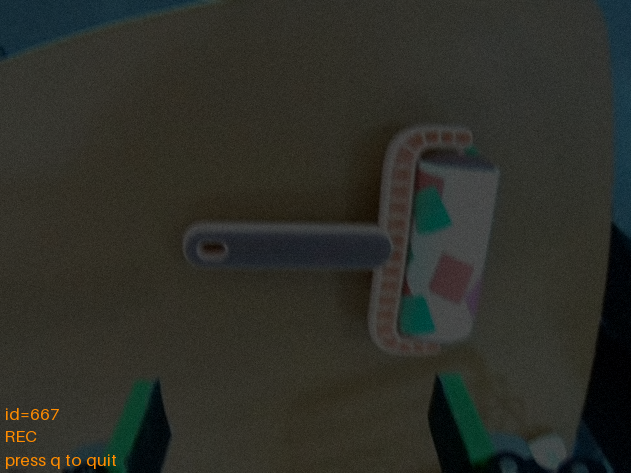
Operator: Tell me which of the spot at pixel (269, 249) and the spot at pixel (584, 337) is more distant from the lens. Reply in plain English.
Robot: It's the spot at pixel (584, 337).
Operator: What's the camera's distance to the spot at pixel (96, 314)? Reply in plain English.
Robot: 26.1cm.
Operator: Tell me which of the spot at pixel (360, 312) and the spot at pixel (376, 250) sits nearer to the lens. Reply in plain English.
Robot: Going with the spot at pixel (376, 250).
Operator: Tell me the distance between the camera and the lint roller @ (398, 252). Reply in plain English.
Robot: About 26.1cm from the camera.
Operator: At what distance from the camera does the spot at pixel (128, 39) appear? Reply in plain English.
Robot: Maybe 22.1cm.
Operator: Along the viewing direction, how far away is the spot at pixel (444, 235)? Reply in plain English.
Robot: Estimated at 24.6cm.
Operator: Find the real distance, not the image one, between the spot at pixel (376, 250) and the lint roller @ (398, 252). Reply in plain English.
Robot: About 1.6cm, straight-line.
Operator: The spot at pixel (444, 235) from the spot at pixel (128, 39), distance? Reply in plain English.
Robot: Roughly 19.5cm.
